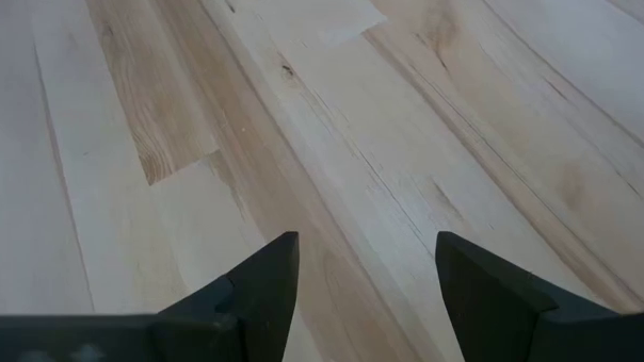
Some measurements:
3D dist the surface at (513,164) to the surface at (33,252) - 25.5 cm
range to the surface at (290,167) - 18.9 cm
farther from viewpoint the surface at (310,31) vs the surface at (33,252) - the surface at (310,31)
